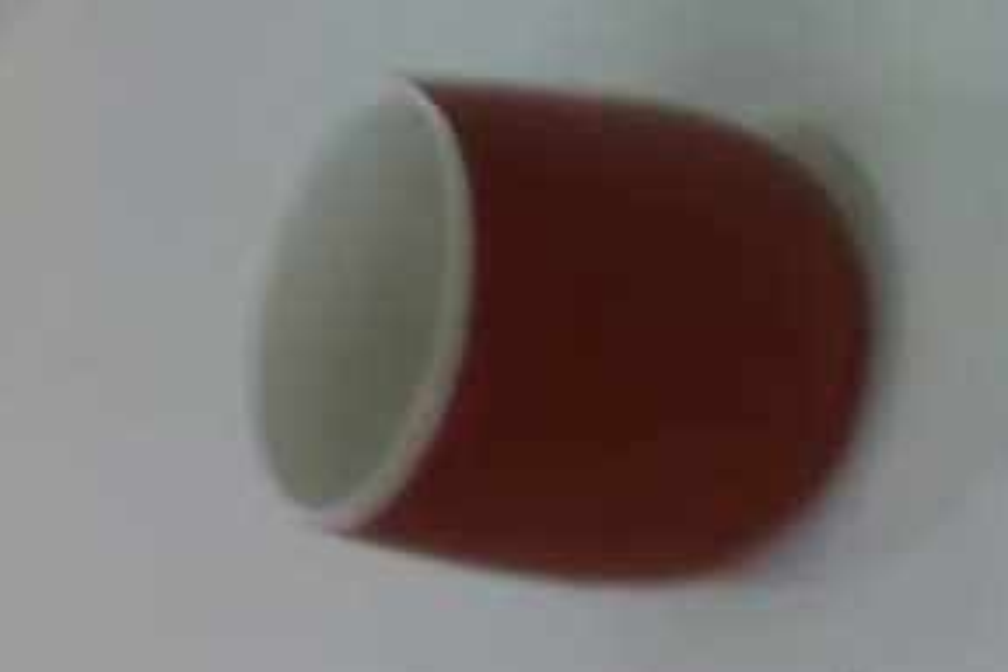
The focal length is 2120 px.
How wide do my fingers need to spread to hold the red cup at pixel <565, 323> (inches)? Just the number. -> 4.4
